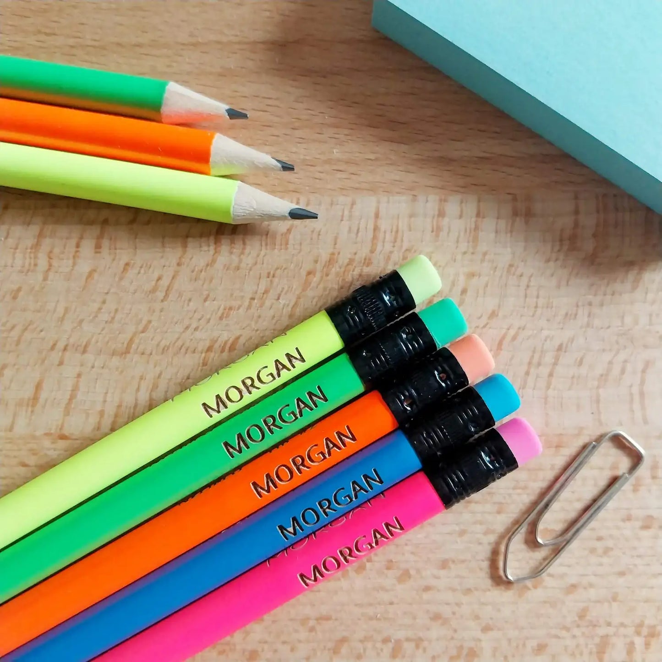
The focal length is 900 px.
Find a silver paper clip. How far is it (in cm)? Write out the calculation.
Location: (584, 517)
Opposite edges: (506, 578), (630, 437)
Apparent size = √((630 - 506)² + (578 - 437)²) = 188 px
True size ≈ 3.1 cm
Depth = focal length × true size / apparent size = 900 × 3.1 / 188 = 14.8 cm
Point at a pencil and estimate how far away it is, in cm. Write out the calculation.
Location: (279, 532)
Opposite edges: (9, 659), (490, 425)
Apparent size = √((490 - 9)² + (659 - 425)²) = 535 px
True size ≈ 8.3 cm
Depth = focal length × true size / apparent size = 900 × 8.3 / 535 = 14.0 cm
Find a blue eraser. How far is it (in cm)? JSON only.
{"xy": [498, 396], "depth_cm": 14.1}
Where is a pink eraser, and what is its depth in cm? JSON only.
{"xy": [473, 358], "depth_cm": 14.2}
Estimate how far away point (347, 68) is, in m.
0.15
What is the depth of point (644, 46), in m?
0.14
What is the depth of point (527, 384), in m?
0.15
